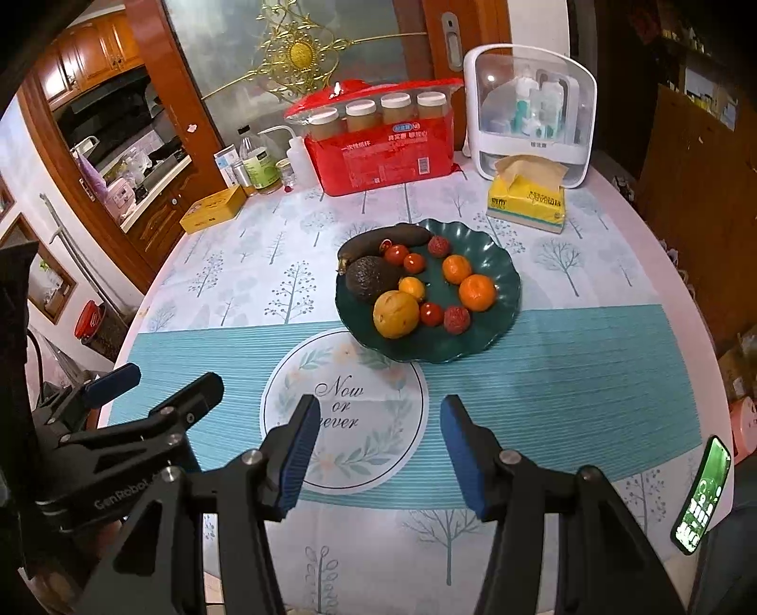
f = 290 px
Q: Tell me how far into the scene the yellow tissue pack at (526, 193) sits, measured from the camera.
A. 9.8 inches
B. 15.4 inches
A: B. 15.4 inches
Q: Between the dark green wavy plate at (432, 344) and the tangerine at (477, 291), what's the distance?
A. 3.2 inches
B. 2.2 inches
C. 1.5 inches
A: A. 3.2 inches
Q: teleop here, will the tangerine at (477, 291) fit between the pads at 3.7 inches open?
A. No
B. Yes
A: B. Yes
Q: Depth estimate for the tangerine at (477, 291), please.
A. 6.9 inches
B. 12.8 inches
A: B. 12.8 inches
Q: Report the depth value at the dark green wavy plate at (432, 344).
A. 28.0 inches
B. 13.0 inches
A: B. 13.0 inches
